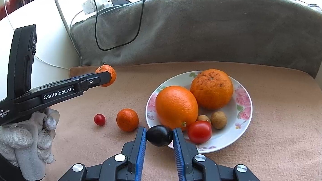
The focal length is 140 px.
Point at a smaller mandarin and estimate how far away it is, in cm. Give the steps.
Location: (127, 119)
Opposite edges: (127, 108), (127, 132)
Size in the image = 132 - 108 = 24 px
Physical size: about 4.2 cm
Distance from the camera = focal length * physical size / size in the image = 140 * 4.2 / 24 = 24.5 cm
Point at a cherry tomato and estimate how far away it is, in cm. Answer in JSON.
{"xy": [99, 119], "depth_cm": 26.7}
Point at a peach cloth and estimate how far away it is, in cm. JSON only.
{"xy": [270, 157], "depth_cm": 13.7}
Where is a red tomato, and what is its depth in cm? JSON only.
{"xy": [199, 131], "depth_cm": 17.0}
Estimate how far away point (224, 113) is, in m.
0.195
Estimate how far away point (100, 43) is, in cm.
39.4
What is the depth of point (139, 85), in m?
0.346
